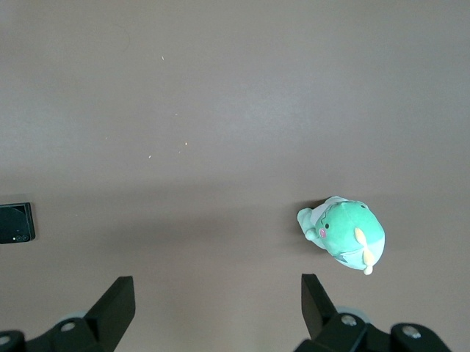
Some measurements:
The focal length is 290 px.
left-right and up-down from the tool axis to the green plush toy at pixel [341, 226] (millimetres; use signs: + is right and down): 178, 50
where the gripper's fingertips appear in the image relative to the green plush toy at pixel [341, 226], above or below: below
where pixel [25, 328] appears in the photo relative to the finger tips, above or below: below
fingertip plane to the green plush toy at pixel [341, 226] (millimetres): 274
